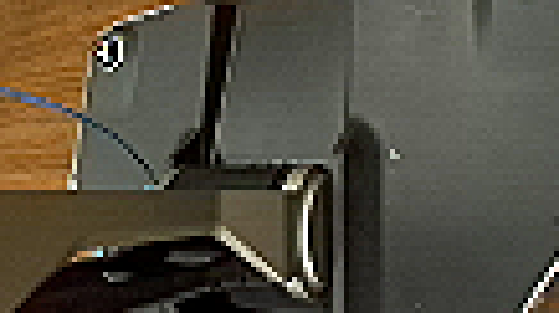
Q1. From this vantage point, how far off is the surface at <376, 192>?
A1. Approximately 46.2 cm

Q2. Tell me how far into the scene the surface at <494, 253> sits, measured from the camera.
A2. Approximately 40.9 cm

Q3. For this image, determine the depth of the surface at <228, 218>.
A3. Approximately 34.4 cm

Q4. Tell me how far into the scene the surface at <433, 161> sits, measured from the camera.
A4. Approximately 44.4 cm

